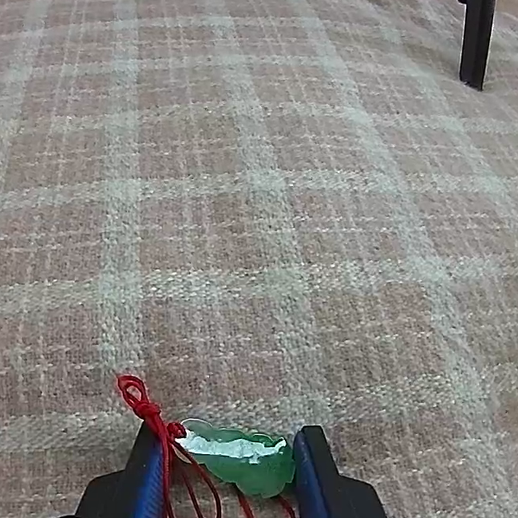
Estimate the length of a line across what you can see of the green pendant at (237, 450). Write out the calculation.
Actual size ~ 1.3 cm
Endpoints: (231, 483), (241, 431)
Size in the image = sqrt((241 - 231)**2 + (483 - 431)**2) = 53 px
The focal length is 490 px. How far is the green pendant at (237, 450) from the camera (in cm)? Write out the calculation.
Distance from the camera = focal length * actual size / size in the image = 490 * 1.3 / 53 = 12.0 cm
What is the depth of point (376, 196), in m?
0.165
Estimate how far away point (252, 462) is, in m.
0.111
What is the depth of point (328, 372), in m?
0.130
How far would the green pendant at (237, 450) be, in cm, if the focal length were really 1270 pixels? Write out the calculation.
Distance from the camera = focal length * actual size / size in the image = 1270 * 1.3 / 53 = 31.2 cm
